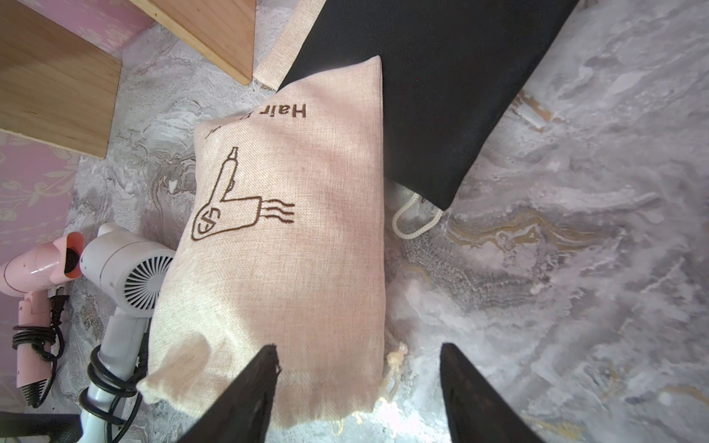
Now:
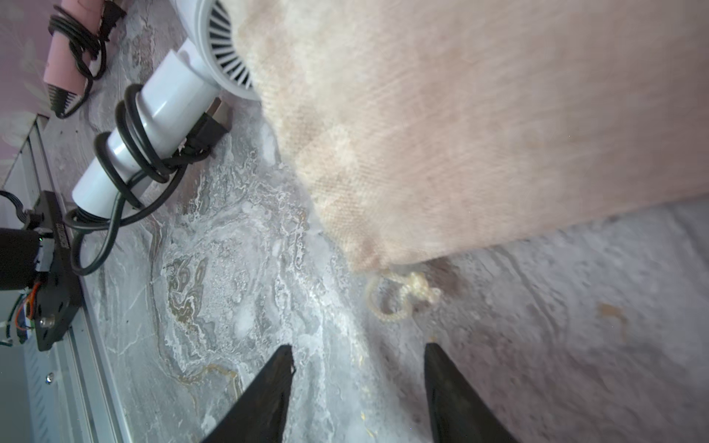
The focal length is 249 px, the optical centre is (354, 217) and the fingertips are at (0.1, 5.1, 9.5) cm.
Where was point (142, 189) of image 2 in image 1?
[121, 410]
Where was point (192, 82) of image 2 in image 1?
[129, 323]
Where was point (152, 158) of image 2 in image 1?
[120, 384]
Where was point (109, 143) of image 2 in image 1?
[89, 394]
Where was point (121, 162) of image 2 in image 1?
[100, 401]
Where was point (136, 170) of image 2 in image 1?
[112, 399]
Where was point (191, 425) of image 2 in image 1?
out of view
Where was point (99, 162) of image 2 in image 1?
[86, 410]
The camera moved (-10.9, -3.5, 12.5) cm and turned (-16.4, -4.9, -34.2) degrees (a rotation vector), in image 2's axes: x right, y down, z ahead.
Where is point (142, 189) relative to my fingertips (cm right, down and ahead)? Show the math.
Same point in image 1: (121, 410)
Lens distortion: small
With the camera's turn undone = (121, 410) rotated by (16.4, 4.9, 34.2) degrees = (136, 184)
Parallax in x = 136 - 142 = -6 px, too small to triangulate
Depth by eye ~ 18.4 cm
Right of the camera ~ -15.7 cm
Down from the camera ~ -1.9 cm
Offset = (right, down, depth) - fingertips = (-15.7, -1.9, 18.4) - (0.1, 5.1, 9.5) = (-15.8, -7.0, 8.9) cm
Between the fingers? no
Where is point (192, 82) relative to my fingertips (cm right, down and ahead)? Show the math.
Same point in image 1: (129, 323)
Lens distortion: small, but non-square pixels can throw off triangulation
Depth by eye ~ 15.8 cm
Right of the camera ~ -10.3 cm
Down from the camera ~ -8.0 cm
Offset = (right, down, depth) - fingertips = (-10.3, -8.0, 15.8) - (0.1, 5.1, 9.5) = (-10.4, -13.1, 6.3) cm
Between the fingers? no
